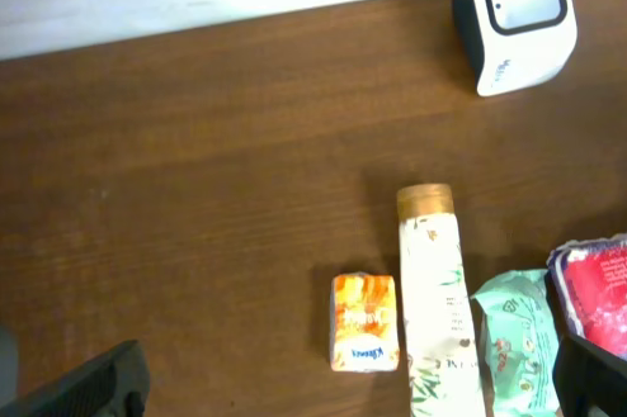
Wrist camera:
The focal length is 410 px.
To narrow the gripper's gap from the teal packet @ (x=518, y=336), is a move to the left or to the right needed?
Right
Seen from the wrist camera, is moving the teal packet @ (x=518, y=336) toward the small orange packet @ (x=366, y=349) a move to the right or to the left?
Left
